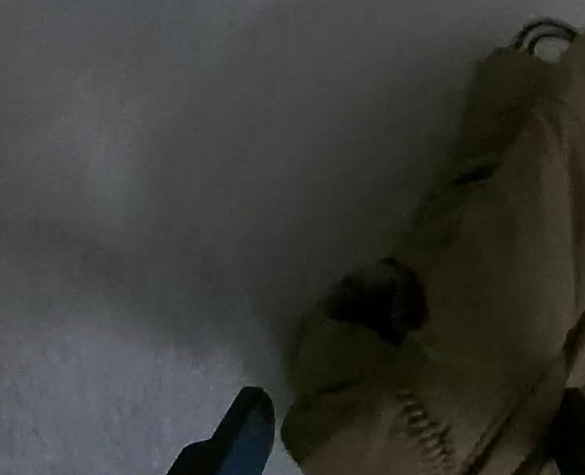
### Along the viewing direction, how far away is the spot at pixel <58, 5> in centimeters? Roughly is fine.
roughly 16 cm

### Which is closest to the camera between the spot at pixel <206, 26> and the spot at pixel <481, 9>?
the spot at pixel <206, 26>

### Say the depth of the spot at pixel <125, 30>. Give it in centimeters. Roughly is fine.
roughly 17 cm

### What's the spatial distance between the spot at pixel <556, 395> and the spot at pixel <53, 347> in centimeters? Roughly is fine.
roughly 14 cm

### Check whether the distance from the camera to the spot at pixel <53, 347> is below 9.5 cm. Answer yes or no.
no

